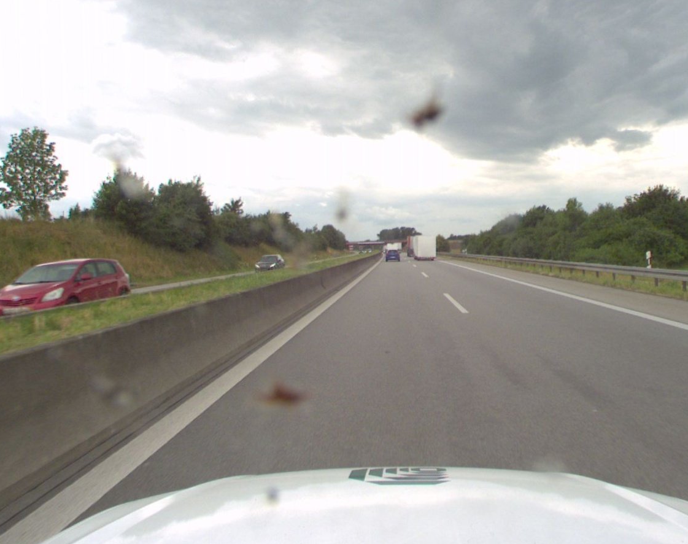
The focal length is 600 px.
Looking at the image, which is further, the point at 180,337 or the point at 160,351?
the point at 180,337

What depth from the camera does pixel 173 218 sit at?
6189cm

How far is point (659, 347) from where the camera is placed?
8421 mm

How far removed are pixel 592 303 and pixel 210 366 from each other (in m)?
11.1

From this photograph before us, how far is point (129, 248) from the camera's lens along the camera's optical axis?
5145 cm

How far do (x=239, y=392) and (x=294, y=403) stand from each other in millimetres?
787

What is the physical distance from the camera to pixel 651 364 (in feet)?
23.9

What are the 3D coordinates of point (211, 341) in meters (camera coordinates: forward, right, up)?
(8.28, -1.75, -0.92)

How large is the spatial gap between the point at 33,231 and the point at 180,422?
42.5 m

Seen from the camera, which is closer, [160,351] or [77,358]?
[77,358]

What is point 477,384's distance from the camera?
21.2 ft

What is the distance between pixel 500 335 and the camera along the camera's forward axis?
32.7ft

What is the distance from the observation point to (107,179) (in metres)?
54.7

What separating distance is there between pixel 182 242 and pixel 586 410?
6023cm

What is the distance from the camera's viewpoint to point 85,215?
6001 cm

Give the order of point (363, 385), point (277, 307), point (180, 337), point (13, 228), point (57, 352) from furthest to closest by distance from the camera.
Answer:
1. point (13, 228)
2. point (277, 307)
3. point (180, 337)
4. point (363, 385)
5. point (57, 352)

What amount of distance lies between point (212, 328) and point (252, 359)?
2.31 ft

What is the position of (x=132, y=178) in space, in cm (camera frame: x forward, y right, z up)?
(5600, -1914, 859)

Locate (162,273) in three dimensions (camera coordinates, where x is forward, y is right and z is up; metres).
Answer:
(20.90, -6.09, -0.02)

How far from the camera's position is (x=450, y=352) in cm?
845

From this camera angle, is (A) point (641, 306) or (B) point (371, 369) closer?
(B) point (371, 369)

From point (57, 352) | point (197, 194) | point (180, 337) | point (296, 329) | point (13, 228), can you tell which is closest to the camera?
point (57, 352)

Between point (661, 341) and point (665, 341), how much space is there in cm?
11
